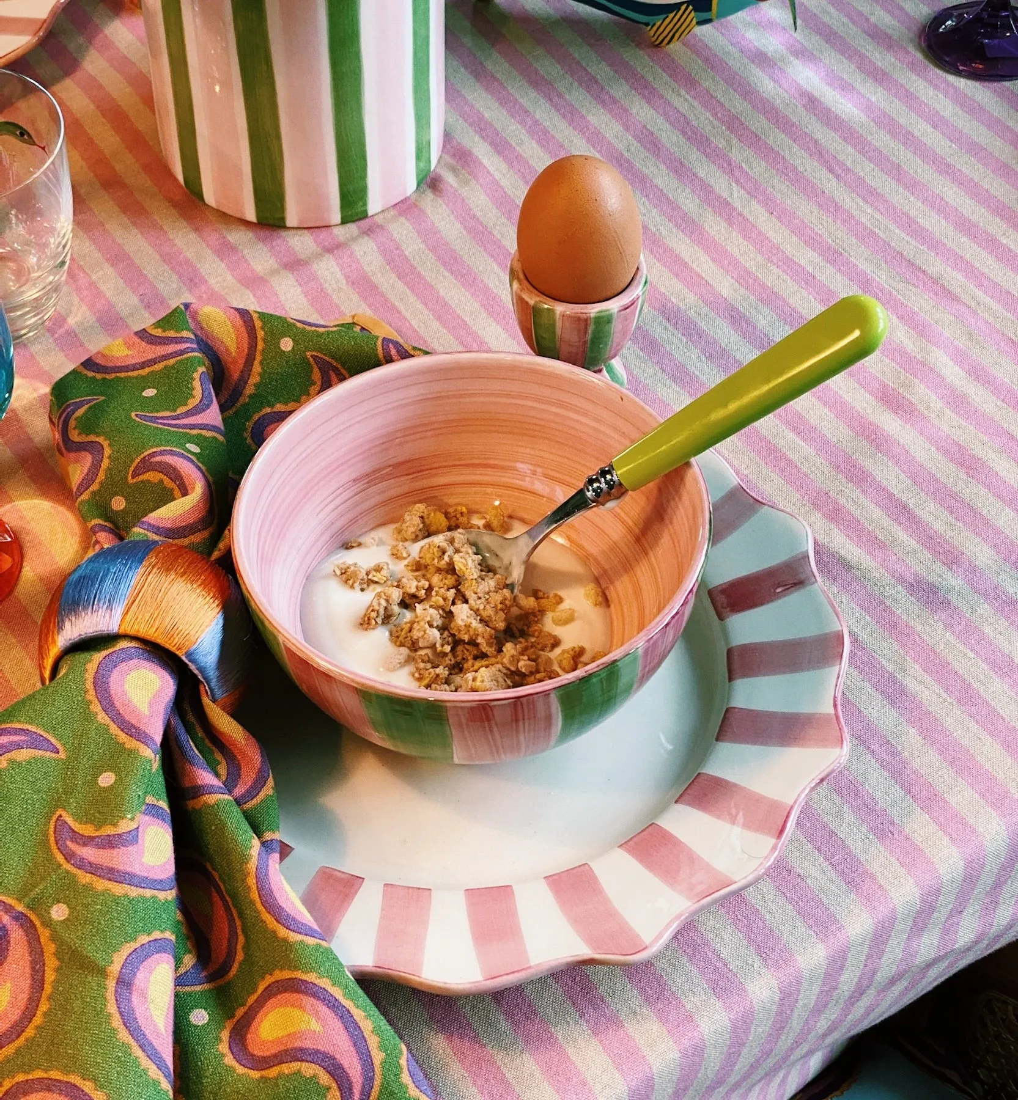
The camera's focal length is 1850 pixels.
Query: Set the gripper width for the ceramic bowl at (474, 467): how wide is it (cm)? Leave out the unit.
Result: 15.8
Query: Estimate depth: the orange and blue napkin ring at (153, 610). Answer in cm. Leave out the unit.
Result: 56.3
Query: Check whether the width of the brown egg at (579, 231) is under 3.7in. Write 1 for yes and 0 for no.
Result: 1
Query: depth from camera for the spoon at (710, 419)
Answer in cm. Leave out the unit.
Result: 58.2
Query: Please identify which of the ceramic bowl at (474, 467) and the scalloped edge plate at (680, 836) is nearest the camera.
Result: scalloped edge plate
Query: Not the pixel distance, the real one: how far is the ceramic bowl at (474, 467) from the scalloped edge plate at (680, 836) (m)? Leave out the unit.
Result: 0.167
